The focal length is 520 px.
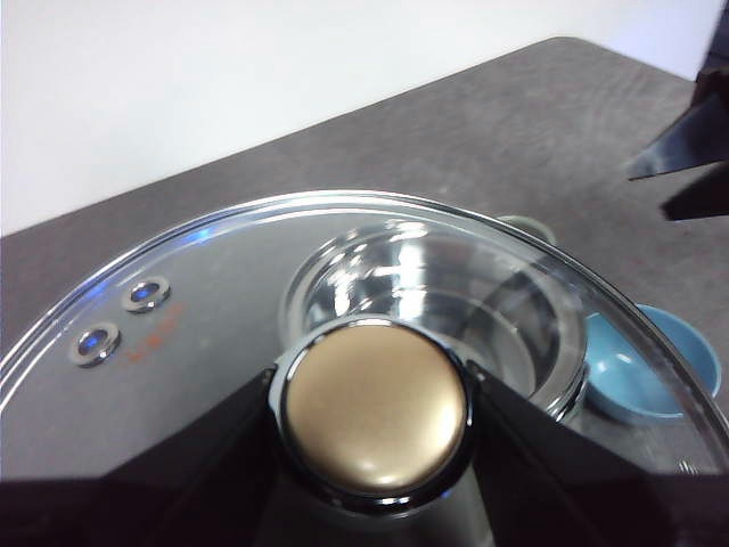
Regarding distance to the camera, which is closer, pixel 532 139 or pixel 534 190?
pixel 534 190

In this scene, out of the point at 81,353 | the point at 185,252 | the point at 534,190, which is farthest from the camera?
the point at 534,190

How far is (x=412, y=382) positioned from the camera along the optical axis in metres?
0.11

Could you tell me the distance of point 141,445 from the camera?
143mm

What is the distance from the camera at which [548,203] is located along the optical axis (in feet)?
2.30

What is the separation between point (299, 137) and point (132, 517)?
2.806 ft

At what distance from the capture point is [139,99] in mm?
722

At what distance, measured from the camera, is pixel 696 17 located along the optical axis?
1.36 m

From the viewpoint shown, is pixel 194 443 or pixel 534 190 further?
pixel 534 190

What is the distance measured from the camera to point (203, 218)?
0.20 m

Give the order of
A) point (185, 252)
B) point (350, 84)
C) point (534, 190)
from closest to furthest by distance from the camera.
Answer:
point (185, 252)
point (534, 190)
point (350, 84)

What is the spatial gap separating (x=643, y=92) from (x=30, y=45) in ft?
3.00

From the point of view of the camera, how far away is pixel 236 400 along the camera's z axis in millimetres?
106

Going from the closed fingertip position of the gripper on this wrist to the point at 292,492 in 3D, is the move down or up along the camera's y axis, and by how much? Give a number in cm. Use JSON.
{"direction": "down", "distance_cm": 2.1}

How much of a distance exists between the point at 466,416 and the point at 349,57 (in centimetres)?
85.4

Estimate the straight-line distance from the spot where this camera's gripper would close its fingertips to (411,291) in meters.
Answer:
0.06

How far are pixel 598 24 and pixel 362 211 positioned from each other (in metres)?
1.21

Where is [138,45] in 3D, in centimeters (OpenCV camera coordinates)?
(-30.8, -30.1, 68.1)

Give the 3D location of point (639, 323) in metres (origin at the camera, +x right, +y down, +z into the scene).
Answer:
(0.086, 0.016, 0.168)

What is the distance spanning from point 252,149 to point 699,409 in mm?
806

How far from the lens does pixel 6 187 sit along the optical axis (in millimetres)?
694

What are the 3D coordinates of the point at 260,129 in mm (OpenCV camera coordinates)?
(-186, -239, 853)

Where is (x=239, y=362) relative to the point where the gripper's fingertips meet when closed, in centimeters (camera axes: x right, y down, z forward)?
(-4.2, 0.1, 3.0)

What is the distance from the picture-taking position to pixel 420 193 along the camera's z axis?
28.93 inches

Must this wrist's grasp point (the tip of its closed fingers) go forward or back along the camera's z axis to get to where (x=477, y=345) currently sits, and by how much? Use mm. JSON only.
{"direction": "forward", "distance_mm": 50}

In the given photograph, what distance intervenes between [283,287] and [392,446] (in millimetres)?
94

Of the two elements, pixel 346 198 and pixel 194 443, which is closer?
pixel 194 443
